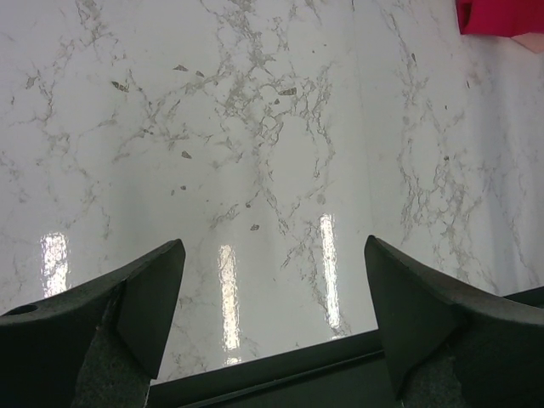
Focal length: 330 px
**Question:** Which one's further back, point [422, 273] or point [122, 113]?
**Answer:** Point [122, 113].

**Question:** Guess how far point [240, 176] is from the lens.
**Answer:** 0.361 m.

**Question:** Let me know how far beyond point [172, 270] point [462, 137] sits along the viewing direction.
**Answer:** 0.404 m.

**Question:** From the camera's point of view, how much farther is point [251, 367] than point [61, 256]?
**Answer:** 0.065 m.

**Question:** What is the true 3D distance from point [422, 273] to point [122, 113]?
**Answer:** 0.306 m.

